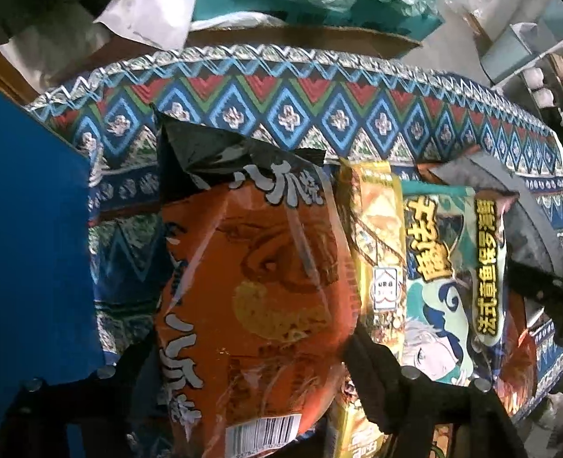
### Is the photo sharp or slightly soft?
Slightly soft

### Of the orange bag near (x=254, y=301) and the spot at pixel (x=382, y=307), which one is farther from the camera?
The spot at pixel (x=382, y=307)

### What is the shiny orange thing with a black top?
It is a shiny plastic package with a barcode.

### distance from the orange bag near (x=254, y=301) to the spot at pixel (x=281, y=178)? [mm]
43 mm

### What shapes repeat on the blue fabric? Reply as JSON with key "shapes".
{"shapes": ["diamonds", "triangles", "flowers"]}

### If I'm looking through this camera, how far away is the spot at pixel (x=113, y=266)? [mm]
122 mm

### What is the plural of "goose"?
Geese

